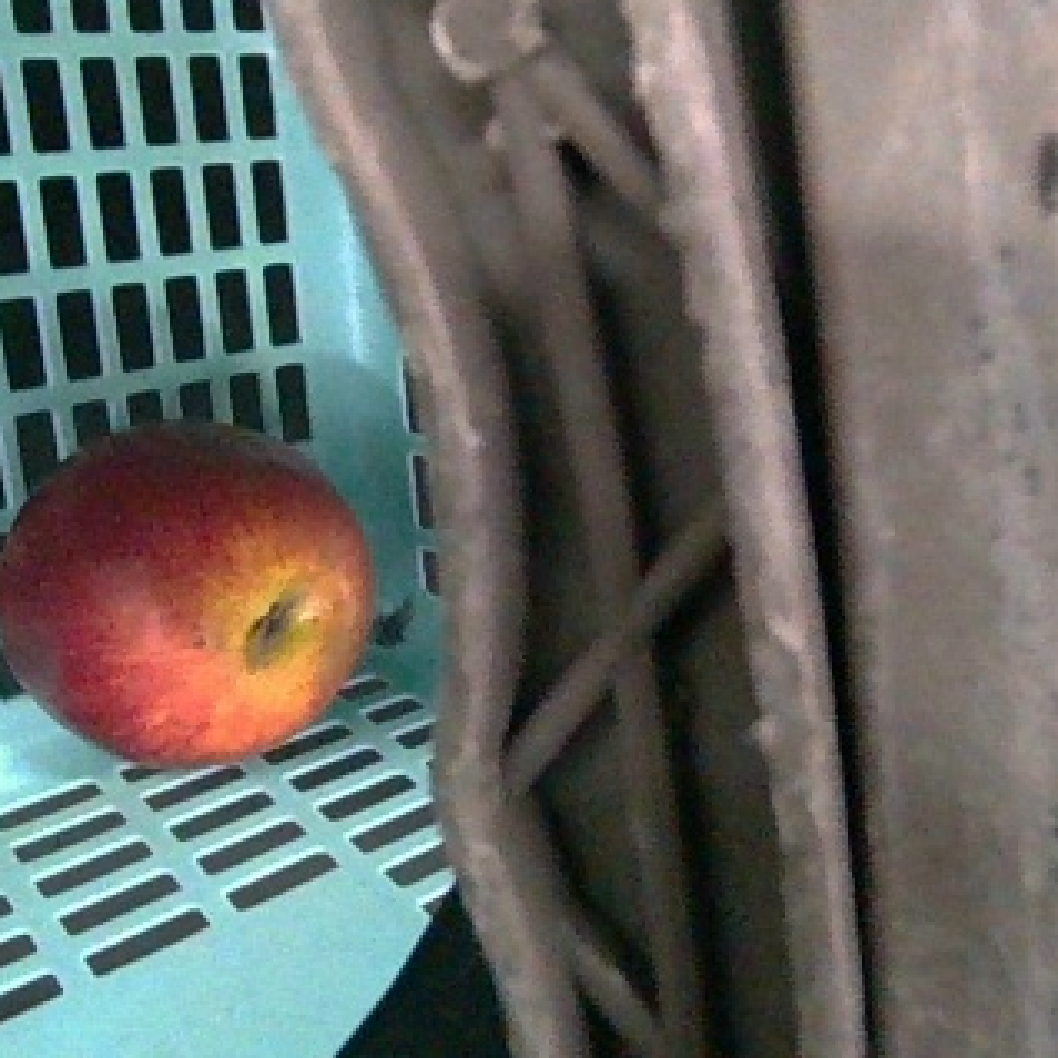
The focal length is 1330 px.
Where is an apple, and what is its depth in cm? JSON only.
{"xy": [187, 590], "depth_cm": 24.9}
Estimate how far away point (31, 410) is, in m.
0.298
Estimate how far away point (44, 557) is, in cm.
24.9
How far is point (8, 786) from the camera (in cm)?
30.2
